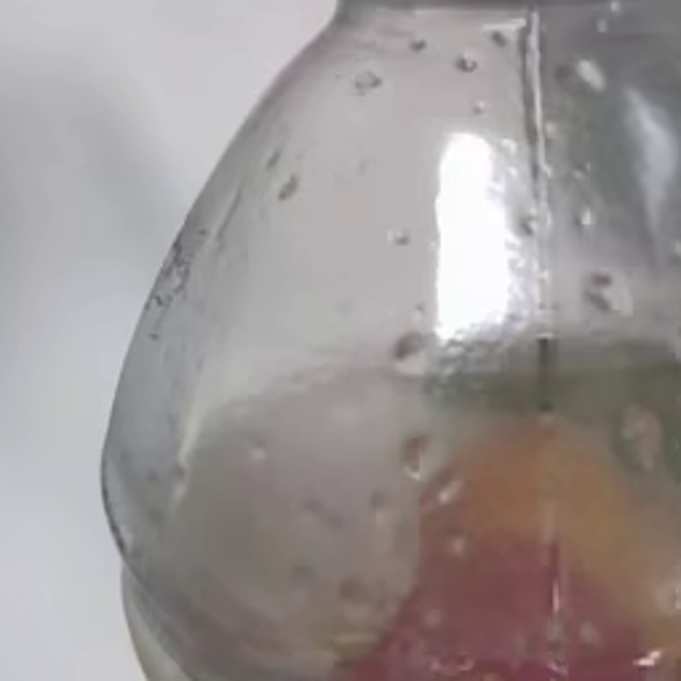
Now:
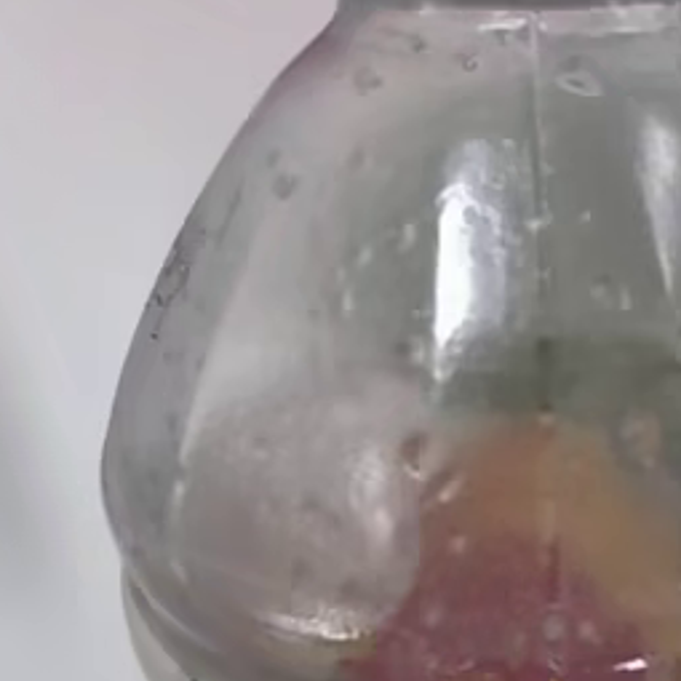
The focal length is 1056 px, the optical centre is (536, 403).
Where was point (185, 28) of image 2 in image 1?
out of view
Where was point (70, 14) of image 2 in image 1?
out of view
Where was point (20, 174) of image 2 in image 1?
out of view
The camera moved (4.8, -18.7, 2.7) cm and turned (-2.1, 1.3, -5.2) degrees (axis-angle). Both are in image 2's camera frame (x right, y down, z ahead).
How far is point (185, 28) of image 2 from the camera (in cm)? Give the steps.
Match in image 1: out of view, so can't triangulate
Depth by eye ≈ 60.8 cm
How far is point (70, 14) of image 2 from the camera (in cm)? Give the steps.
Match in image 1: out of view, so can't triangulate
Depth by eye ≈ 61.5 cm
